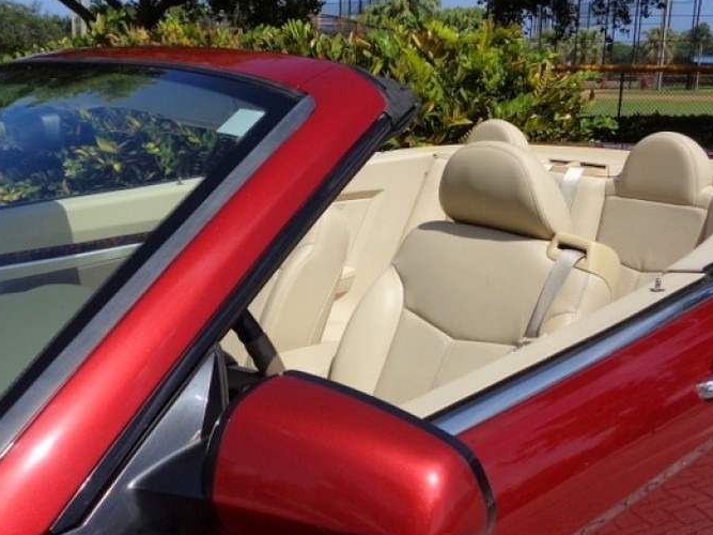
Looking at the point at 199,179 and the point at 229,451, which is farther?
the point at 199,179

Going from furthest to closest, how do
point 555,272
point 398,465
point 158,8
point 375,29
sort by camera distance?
point 158,8 > point 375,29 > point 555,272 > point 398,465

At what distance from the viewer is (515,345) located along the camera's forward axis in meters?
2.41

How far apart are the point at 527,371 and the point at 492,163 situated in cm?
89

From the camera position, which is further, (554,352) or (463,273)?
(463,273)

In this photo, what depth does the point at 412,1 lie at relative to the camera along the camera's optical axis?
41.4 m

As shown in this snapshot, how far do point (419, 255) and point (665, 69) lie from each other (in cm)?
1216

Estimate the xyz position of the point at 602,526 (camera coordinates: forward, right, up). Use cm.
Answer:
(159, 43, -45)

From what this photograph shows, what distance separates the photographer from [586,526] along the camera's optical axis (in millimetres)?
1548

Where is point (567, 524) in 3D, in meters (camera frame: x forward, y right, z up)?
(1.50, 0.35, -0.43)

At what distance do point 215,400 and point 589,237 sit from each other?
2.23 m

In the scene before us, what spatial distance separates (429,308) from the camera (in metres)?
2.59

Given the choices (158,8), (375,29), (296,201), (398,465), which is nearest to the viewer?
(398,465)

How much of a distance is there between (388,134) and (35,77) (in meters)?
0.90

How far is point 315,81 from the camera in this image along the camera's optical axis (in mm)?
1432

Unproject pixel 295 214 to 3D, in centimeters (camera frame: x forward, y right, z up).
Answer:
(122, -8, 7)

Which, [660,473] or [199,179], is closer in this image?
[199,179]

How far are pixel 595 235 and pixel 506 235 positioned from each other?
75cm

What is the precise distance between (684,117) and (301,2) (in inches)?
290

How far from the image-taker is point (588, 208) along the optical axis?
3.19 metres

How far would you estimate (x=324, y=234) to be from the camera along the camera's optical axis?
9.82ft

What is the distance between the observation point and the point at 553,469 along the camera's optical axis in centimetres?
146

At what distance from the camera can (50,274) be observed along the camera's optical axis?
167 cm
